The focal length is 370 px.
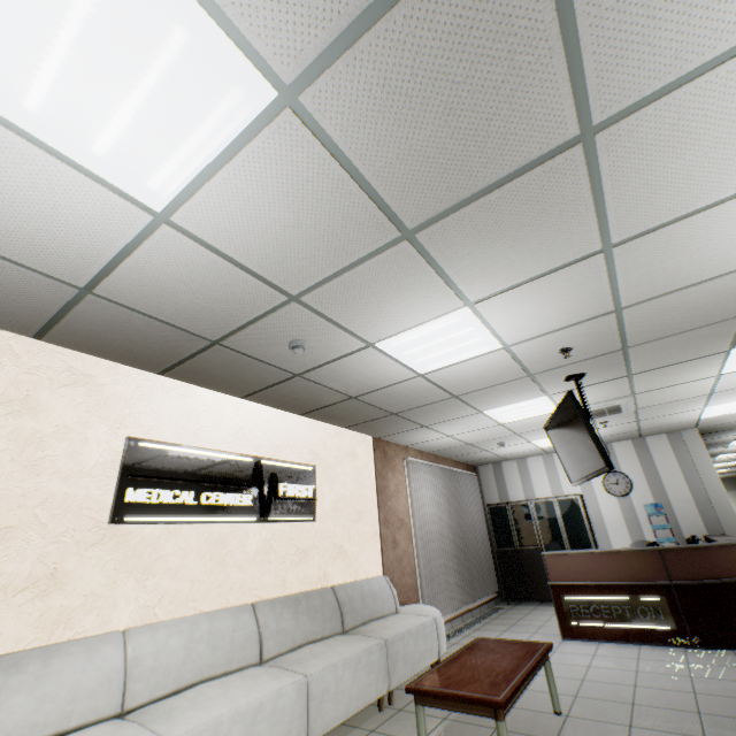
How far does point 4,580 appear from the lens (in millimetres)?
2508

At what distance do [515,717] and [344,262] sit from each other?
438cm

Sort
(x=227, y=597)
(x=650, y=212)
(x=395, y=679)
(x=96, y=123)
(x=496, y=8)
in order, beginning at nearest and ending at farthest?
(x=496, y=8) → (x=96, y=123) → (x=650, y=212) → (x=227, y=597) → (x=395, y=679)

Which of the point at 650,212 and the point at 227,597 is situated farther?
the point at 227,597

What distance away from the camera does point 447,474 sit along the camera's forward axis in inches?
338

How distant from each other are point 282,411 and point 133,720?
318cm

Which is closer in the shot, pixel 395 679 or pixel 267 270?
pixel 267 270

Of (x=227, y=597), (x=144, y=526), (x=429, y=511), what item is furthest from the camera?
(x=429, y=511)

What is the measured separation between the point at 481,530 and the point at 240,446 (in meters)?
7.11

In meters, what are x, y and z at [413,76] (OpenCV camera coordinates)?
(0.19, -1.19, 1.50)

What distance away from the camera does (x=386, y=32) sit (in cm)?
137

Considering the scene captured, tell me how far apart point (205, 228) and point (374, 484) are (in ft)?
16.9

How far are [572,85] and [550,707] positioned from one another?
16.4 feet

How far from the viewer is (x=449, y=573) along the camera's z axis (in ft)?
23.8

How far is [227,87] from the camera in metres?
1.49

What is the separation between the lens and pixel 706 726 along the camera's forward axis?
305 centimetres

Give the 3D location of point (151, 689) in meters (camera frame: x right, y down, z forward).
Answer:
(-1.61, 2.38, 2.73)

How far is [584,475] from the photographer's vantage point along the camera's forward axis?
4.31 meters

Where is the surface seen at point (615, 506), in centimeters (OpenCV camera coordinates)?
(567, 317, 842)

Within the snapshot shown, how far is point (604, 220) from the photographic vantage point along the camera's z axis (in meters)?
2.31

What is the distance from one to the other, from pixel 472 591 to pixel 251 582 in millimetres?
5638

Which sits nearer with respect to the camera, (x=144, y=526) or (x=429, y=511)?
(x=144, y=526)

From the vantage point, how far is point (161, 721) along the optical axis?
2.42 metres
